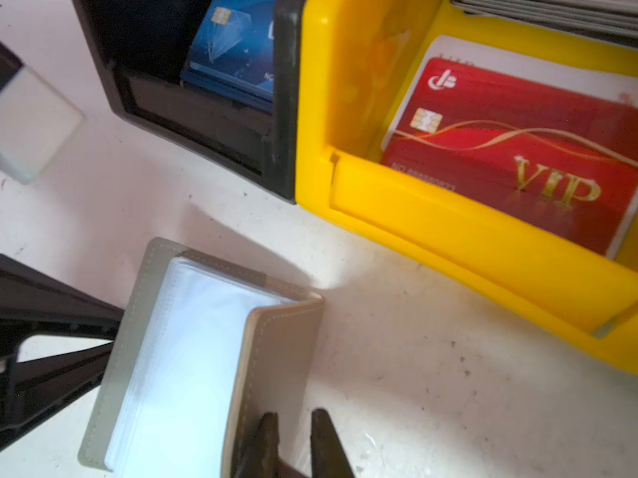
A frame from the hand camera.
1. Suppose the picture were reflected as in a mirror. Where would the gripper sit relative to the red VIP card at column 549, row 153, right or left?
Right
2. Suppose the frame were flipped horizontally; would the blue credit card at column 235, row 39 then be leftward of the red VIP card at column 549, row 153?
No
